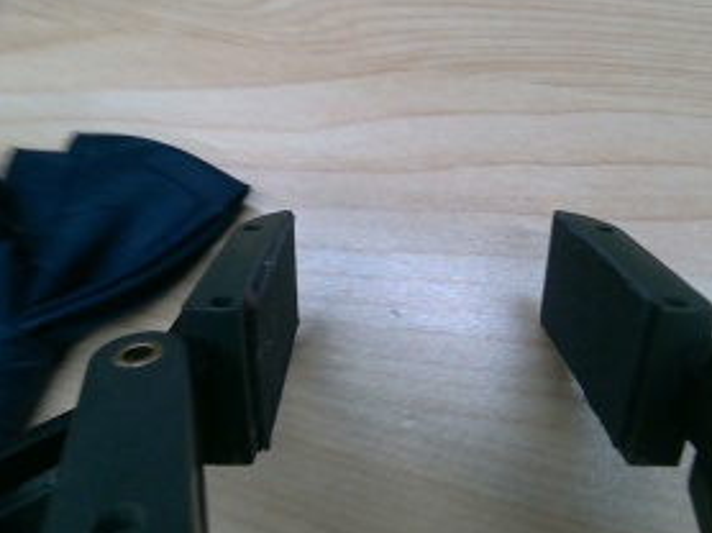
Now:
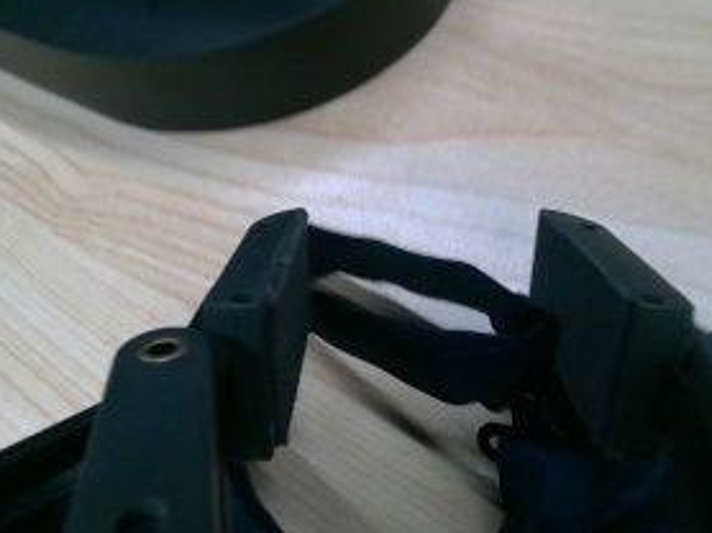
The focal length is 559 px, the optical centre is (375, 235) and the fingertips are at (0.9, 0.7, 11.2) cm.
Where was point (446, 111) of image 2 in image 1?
[4, 33]
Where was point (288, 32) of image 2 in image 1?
out of view
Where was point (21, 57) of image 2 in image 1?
out of view
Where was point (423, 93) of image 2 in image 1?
out of view
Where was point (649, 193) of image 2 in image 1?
[170, 65]
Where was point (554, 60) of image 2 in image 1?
out of view
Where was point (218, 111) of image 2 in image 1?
out of view
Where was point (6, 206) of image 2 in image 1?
out of view
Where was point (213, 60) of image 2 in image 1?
out of view
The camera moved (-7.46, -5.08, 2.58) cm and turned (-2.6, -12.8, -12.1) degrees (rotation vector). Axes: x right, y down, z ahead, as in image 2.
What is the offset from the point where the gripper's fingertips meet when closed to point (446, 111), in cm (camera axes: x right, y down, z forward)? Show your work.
Same point in image 1: (4, 33)
Lens distortion: small
With the camera's turn undone = (4, 33) rotated by (2.6, 12.8, 12.1) degrees = (204, -29)
Disparity in x = 204 - 446 = -242 px
Pixels from centre = 204 - 375 = -171 px
Depth = (focal length * move right - pixels from centre * move ahead) / disparity = (559 * (-7.46) - (-171) * 2.58) / (-242) = (-4170.14 - (-441.18)) / (-242) = -3728.96 / (-242) = 15.4 cm
Right of the camera = (x - centre x) * depth / focal length = (446 - 375) * 15.4 / 559 = 2.0 cm
Down from the camera = (y - centre y) * depth / focal length = (111 - 235) * 15.4 / 559 = -3.4 cm
From the fingertips = (right, down, depth) - fingertips = (2.0, -3.4, 15.4) - (0.9, 0.7, 11.2) = (1.1, -4.1, 4.2) cm
Between the fingers? no
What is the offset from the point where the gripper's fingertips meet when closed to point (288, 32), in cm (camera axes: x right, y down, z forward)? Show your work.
Same point in image 1: out of view, so can't triangulate
Depth ≈ 13.1 cm
Right of the camera = (x - centre x) * depth / focal length = (288 - 375) * 13.1 / 559 = -2.0 cm
Down from the camera = (y - centre y) * depth / focal length = (32 - 235) * 13.1 / 559 = -4.8 cm
From the fingertips = (right, down, depth) - fingertips = (-2.0, -4.8, 13.1) - (0.9, 0.7, 11.2) = (-2.9, -5.5, 1.9) cm
Between the fingers? no
